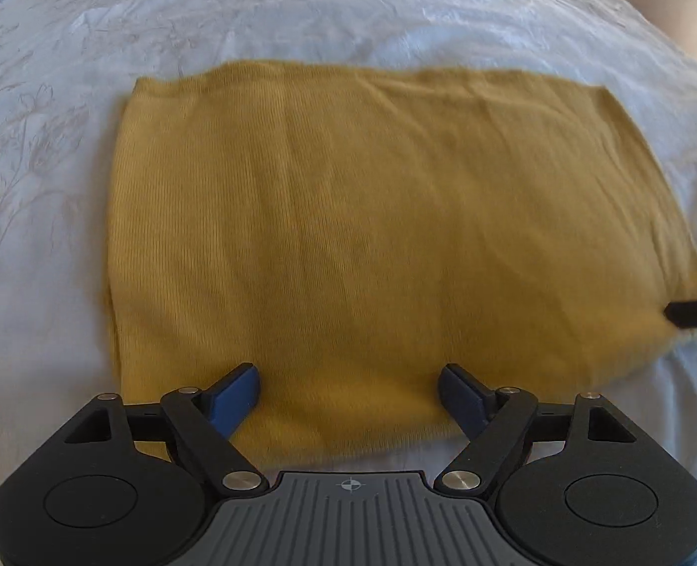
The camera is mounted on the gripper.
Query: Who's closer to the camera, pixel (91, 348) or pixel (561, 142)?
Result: Pixel (91, 348).
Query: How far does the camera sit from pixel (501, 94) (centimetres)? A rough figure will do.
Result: 23 cm.
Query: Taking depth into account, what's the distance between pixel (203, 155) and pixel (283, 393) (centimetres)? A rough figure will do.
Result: 13 cm.
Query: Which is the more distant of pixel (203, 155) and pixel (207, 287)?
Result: Pixel (203, 155).
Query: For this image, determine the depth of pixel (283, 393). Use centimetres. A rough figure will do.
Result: 13 cm.
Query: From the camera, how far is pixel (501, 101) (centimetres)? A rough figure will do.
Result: 22 cm.
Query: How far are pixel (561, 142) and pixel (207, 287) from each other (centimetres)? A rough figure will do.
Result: 24 cm.
